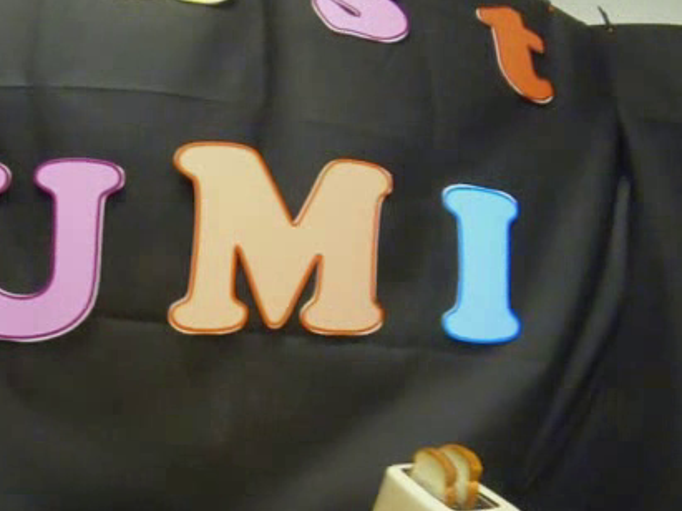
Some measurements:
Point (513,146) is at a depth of 0.944 m.
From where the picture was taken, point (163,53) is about 0.718 m away.
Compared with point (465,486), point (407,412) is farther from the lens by 0.267 m.
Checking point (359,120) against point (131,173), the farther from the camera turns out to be point (359,120).
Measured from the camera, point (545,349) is 0.880 m away.
